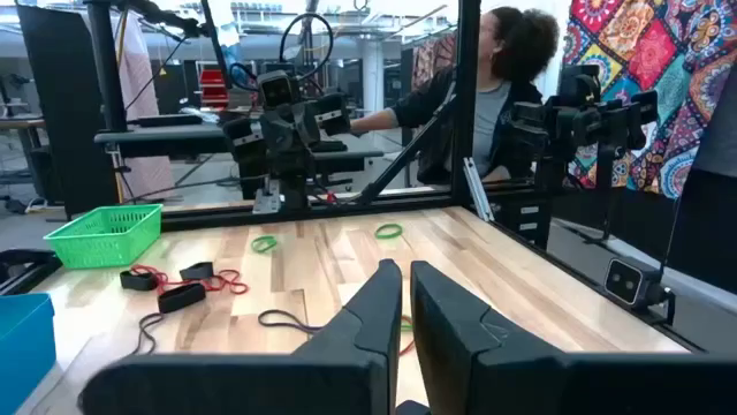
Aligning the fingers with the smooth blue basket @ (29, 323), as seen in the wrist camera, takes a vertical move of 14.5 centimetres down.
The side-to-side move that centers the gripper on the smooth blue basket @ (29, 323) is 30.8 centimetres to the left.
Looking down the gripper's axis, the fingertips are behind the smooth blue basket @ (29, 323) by 17.0 centimetres.
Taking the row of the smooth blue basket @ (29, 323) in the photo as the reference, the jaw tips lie above it.
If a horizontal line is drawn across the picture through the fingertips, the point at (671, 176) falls above it.
